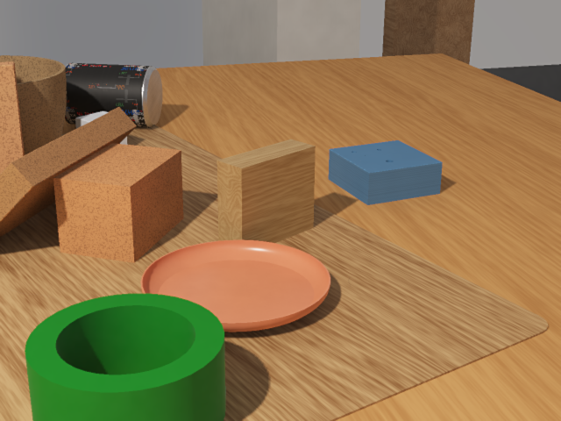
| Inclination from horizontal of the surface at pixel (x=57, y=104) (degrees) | 84 |
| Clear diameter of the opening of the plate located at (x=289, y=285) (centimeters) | 13.4 |
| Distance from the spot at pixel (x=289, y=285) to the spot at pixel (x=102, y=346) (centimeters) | 16.9 |
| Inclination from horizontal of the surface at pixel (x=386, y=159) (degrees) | 1 |
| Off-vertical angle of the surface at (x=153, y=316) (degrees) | 0 |
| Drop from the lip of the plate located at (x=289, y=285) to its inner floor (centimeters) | 1.2 |
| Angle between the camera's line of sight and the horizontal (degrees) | 21 |
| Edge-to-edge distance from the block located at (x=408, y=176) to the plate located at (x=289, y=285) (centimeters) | 15.7 |
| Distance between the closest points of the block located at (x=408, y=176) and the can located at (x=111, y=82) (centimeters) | 25.6 |
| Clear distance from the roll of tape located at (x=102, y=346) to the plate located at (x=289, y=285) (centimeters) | 3.1 |
